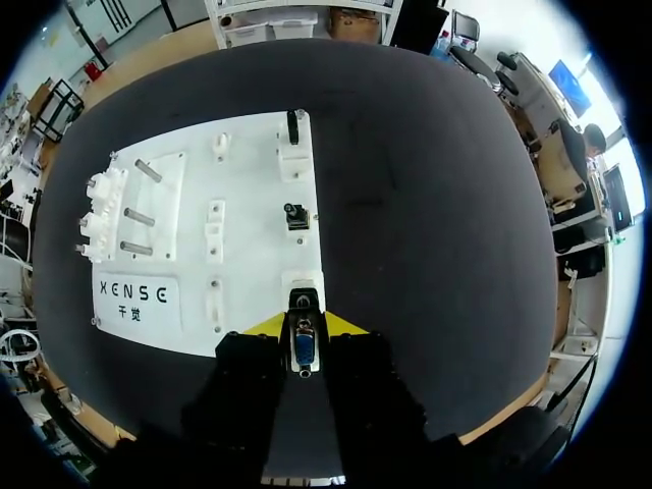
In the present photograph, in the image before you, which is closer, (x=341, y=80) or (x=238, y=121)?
(x=238, y=121)

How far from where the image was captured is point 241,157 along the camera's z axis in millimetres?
200

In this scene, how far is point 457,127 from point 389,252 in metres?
0.229

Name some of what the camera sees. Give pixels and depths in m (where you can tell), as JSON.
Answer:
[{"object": "white board", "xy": [255, 255], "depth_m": 0.183}, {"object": "black table", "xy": [428, 223], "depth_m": 0.204}, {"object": "black connector", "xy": [296, 217], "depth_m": 0.169}, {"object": "multi-pin plug", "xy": [303, 346], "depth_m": 0.091}, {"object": "white socket", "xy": [303, 287]}]

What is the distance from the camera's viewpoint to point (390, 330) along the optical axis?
18.2 cm

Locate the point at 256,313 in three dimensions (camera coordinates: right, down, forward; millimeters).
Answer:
(-50, 65, 174)

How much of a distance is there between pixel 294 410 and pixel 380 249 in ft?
0.597

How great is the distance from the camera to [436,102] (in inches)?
9.57

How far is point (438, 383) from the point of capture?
0.559 feet

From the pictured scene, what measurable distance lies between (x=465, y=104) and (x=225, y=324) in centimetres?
46.7

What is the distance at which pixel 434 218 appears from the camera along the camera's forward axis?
0.673 feet

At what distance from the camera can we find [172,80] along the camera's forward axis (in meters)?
0.237

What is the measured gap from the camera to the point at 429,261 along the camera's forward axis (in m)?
0.196

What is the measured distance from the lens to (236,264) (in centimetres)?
18.1

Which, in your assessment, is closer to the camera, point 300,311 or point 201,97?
point 300,311

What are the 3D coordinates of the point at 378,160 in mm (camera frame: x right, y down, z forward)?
(69, -84, 215)

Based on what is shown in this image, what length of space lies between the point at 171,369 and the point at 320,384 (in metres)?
0.158

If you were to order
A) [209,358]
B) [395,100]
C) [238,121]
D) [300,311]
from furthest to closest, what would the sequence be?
[395,100], [238,121], [209,358], [300,311]
